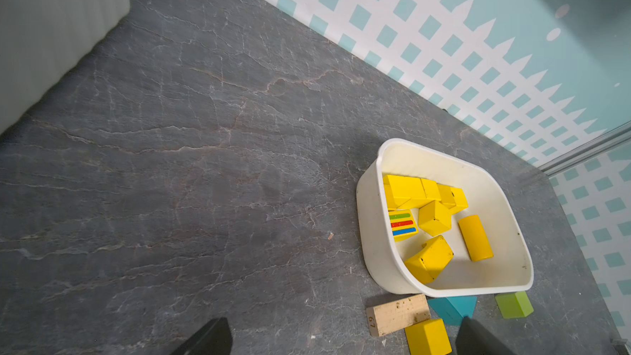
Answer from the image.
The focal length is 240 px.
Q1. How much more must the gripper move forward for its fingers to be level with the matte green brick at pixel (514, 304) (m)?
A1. 0.170 m

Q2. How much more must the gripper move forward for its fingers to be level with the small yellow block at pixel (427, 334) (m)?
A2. 0.088 m

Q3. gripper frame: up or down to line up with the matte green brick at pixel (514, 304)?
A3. down

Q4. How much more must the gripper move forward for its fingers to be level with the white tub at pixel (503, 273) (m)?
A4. 0.185 m

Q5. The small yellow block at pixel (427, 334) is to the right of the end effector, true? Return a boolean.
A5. true

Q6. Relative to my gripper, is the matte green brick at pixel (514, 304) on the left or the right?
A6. right

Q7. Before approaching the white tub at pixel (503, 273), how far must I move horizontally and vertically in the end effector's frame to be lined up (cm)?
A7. right by 22.1 cm, down by 14.5 cm

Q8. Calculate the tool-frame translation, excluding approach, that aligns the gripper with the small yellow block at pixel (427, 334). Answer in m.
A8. right by 0.083 m, down by 0.126 m

